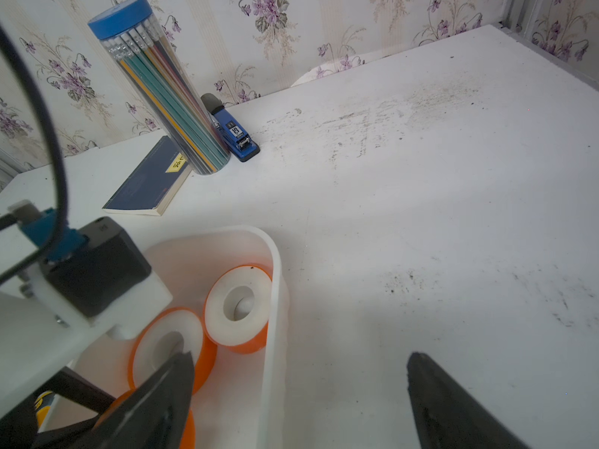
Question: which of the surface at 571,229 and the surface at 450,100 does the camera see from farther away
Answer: surface at 450,100

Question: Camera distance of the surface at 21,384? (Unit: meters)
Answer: 0.103

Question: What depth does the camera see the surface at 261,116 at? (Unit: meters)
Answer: 0.475

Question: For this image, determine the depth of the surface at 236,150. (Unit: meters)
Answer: 0.407

